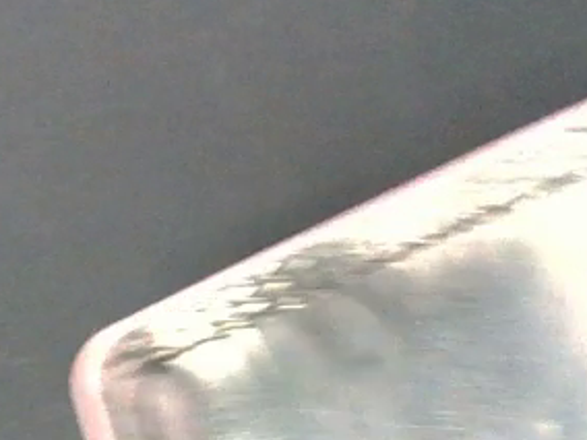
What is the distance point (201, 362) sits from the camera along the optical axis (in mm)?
232

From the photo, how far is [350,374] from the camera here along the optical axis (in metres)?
0.224

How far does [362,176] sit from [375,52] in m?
0.041

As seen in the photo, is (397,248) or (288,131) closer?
(397,248)

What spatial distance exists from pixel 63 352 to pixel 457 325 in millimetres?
117

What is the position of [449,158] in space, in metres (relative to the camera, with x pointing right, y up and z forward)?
(0.044, 0.018, 0.241)

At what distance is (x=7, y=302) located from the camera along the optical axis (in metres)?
0.251

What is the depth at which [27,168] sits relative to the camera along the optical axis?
266 mm

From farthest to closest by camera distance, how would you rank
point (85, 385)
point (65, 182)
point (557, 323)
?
point (65, 182)
point (557, 323)
point (85, 385)

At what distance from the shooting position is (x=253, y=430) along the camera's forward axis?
0.732 feet

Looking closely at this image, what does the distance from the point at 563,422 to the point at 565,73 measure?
0.321 feet

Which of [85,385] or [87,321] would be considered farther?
[87,321]

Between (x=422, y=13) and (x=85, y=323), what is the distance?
0.141 metres

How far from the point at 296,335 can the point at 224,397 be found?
0.027 m

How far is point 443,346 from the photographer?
222mm

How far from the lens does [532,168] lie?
20.4 cm

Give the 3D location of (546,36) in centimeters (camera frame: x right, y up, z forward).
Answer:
(7.2, 5.3, 24.8)

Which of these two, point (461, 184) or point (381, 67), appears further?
point (381, 67)

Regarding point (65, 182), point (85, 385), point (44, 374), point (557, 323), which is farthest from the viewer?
point (65, 182)

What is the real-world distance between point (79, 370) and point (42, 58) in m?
0.135

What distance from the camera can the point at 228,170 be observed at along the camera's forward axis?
0.828ft

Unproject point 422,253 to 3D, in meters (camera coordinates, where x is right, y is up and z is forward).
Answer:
(0.035, -0.009, 0.231)

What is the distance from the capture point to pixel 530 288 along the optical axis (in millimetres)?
224
